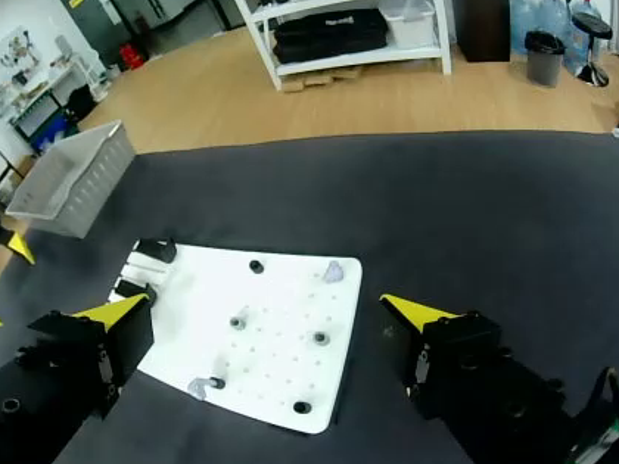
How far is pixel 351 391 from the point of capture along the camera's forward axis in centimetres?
22.6

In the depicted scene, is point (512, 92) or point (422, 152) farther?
point (512, 92)

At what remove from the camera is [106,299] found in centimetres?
34.9

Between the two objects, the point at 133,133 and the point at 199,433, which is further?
the point at 133,133

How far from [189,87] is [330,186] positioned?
267.5cm

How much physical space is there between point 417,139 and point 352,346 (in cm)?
25.1

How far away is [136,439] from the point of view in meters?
0.233

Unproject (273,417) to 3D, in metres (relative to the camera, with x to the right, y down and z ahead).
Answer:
(-0.025, 0.155, 0.224)

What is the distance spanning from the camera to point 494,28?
1.306 meters

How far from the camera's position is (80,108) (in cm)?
308.0

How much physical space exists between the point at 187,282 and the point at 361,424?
23.2 cm

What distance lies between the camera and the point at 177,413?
0.246m

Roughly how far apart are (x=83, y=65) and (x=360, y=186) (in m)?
4.735

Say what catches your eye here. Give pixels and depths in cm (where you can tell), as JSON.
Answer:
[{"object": "white board", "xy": [283, 335], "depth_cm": 26.4}, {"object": "box", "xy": [75, 171]}]

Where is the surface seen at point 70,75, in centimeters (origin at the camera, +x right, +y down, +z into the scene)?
(-329.2, -208.0, 295.9)

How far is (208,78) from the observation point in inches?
95.28

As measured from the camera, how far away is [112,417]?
250mm

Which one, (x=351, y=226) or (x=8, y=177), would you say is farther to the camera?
(x=8, y=177)
